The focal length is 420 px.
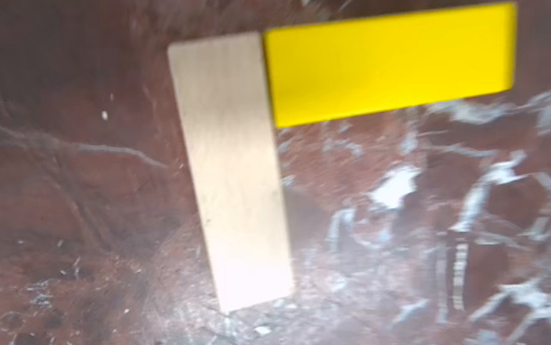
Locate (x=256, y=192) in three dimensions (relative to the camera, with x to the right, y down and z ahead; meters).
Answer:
(-0.006, 0.006, 0.145)

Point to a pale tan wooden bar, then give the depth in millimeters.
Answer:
[235, 170], 142 millimeters

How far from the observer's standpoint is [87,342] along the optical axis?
16.4cm

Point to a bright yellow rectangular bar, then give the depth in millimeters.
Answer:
[390, 65], 142 millimeters

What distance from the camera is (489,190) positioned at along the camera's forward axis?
181 mm

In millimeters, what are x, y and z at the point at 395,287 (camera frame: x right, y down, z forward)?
(54, 48, 184)

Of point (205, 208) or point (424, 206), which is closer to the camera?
point (205, 208)

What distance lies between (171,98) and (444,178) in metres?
0.115

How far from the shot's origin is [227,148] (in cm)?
13.9

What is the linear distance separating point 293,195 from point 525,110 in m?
0.107

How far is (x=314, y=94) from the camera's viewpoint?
0.140 m

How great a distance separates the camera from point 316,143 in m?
0.160

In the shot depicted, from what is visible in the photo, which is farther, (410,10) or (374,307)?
(374,307)

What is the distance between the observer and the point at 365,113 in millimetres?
146

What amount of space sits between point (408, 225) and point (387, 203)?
0.015 meters

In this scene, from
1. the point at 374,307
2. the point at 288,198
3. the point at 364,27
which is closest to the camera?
the point at 364,27

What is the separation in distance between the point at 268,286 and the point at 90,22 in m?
0.103

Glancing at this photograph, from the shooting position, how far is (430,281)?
18.6 centimetres

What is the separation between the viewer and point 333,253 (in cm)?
17.4
